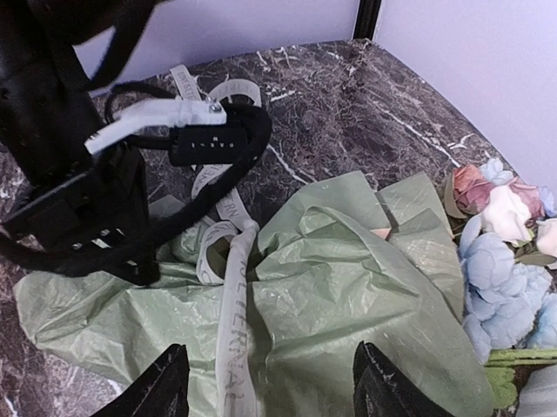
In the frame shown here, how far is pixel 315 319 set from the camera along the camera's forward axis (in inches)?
5.80

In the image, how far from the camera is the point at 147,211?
0.175m

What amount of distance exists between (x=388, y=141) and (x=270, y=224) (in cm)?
20.3

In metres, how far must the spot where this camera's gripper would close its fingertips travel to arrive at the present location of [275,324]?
0.058

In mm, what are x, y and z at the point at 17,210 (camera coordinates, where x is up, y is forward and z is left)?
(-1, 107, 121)

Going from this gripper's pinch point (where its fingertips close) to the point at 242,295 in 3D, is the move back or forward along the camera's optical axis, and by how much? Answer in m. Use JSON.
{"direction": "forward", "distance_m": 0.053}

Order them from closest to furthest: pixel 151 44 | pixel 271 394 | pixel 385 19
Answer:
pixel 271 394 → pixel 151 44 → pixel 385 19

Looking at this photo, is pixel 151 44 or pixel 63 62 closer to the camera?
pixel 63 62

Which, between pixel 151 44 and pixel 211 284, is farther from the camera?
pixel 151 44

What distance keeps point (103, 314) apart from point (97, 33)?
0.157 m

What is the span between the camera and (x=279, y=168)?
0.291 meters

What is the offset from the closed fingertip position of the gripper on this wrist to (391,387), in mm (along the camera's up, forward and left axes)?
(6, -30, -31)

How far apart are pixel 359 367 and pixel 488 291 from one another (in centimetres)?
14.6

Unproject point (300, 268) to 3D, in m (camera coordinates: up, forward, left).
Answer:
(-0.032, 0.161, -0.016)

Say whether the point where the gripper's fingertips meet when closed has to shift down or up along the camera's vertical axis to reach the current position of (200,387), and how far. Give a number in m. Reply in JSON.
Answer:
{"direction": "down", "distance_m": 0.047}

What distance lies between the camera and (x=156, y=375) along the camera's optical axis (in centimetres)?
6.9

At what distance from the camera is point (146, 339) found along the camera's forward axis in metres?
0.156

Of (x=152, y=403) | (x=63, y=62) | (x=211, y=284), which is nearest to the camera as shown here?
(x=152, y=403)

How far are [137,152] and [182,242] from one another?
0.070 metres

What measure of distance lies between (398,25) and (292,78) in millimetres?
264

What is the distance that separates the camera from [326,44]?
454mm

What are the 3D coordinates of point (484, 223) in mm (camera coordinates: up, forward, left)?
(-11, 185, -161)

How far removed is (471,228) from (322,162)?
0.163 meters

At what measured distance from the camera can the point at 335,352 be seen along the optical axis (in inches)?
5.40

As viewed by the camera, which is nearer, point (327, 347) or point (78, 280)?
point (327, 347)

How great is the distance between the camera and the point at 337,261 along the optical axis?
154 mm

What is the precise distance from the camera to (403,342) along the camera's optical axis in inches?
5.11
